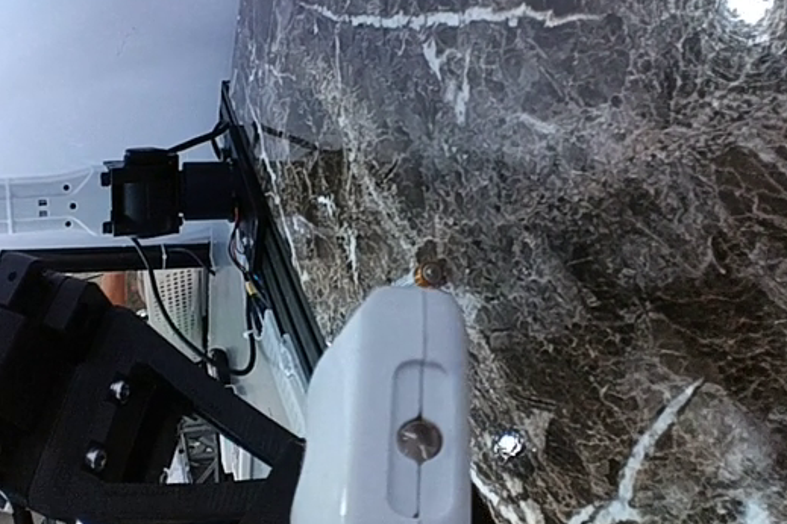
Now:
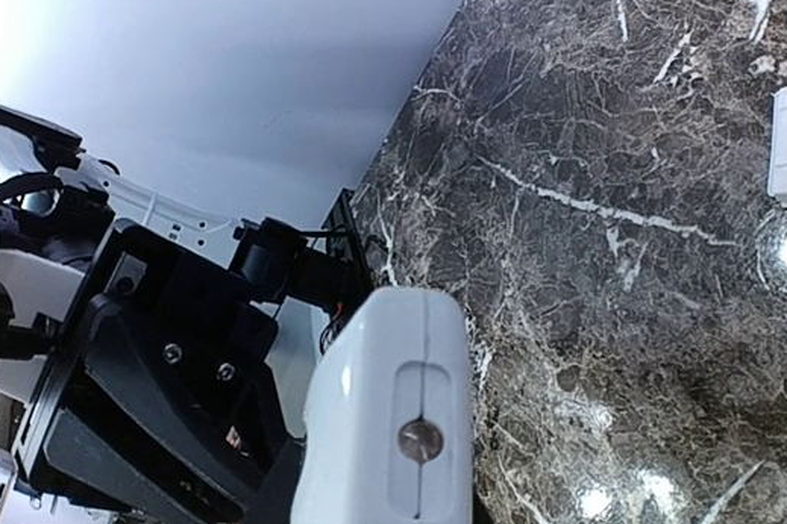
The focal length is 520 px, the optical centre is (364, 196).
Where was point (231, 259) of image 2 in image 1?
[110, 208]
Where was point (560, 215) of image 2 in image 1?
[375, 43]
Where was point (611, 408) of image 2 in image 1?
[480, 296]
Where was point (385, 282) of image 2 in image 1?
[265, 172]
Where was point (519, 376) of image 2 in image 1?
[383, 261]
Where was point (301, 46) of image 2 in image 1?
out of view
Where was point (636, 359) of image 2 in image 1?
[492, 223]
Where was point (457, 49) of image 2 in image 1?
out of view
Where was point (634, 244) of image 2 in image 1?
[456, 55]
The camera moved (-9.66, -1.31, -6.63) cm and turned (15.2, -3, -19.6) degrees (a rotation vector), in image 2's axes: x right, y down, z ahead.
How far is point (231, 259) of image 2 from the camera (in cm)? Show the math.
In image 1: (110, 208)
Lens distortion: too large to triangulate
Depth ≈ 53.2 cm
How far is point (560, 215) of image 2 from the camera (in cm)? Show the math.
In image 1: (375, 43)
Lens distortion: too large to triangulate
Depth ≈ 32.7 cm
